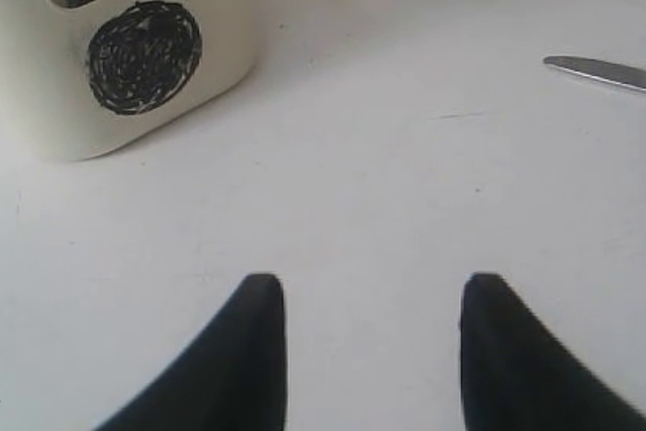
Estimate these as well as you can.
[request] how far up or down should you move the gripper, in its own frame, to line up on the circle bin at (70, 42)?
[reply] Move 0.025 m down.
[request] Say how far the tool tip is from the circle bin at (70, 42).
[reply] 0.313 m, roughly.
